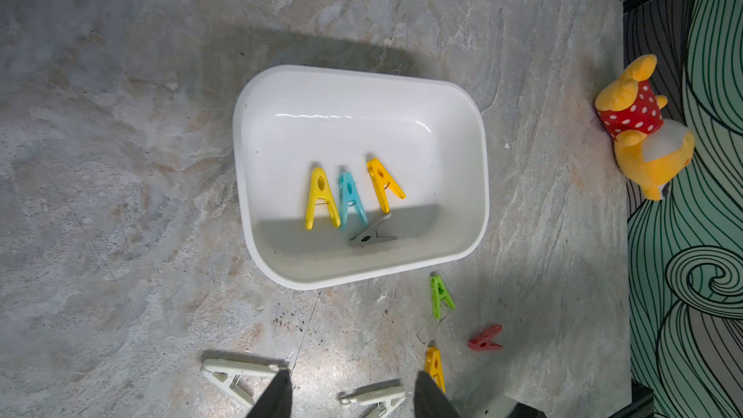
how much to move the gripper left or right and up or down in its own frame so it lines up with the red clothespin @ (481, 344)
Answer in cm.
right: 17.2 centimeters / down: 21.6 centimeters
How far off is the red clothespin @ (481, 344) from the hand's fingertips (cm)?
about 34.2 centimeters
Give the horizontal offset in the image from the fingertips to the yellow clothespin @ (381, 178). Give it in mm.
right: 32 millimeters
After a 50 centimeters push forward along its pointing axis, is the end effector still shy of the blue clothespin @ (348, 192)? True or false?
false
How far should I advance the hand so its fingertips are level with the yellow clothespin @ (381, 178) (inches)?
about 9.1 inches
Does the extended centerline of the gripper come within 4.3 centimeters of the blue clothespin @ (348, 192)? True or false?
true
